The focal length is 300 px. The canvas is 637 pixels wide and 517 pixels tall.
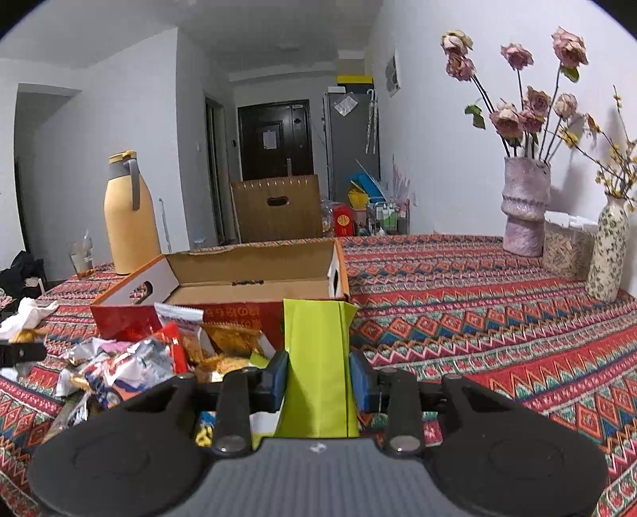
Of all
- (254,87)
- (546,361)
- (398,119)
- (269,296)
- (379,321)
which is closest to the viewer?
(546,361)

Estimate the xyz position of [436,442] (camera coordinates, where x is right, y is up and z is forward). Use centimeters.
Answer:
(8.7, -11.5, 18.7)

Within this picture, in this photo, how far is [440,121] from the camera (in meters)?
1.266

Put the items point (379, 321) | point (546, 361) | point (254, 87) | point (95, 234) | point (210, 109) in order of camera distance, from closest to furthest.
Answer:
point (546, 361)
point (379, 321)
point (95, 234)
point (210, 109)
point (254, 87)

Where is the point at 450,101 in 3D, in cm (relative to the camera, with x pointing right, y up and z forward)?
(62.0, 88.3, 110.3)

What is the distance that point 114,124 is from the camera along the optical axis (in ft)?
7.316

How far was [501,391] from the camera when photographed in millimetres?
230

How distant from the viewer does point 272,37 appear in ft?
8.672

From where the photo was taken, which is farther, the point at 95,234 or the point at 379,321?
the point at 95,234

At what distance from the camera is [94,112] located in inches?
83.96

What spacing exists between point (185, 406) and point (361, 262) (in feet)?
1.791

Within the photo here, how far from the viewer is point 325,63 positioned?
3.662 metres

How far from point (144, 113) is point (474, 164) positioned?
9.752ft

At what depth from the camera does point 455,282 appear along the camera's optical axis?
479 millimetres

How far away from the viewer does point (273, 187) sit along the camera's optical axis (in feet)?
4.143

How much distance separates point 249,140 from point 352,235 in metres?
3.474

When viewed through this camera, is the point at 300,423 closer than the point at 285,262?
Yes

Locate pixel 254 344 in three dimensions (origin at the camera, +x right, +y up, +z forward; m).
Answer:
(-0.060, -0.054, 0.269)

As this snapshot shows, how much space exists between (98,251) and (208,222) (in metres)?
1.425

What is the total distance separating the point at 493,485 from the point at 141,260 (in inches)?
31.03

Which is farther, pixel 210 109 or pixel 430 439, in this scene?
pixel 210 109

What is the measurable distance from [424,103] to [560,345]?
1673 mm

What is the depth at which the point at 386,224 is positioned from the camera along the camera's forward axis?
2016 mm
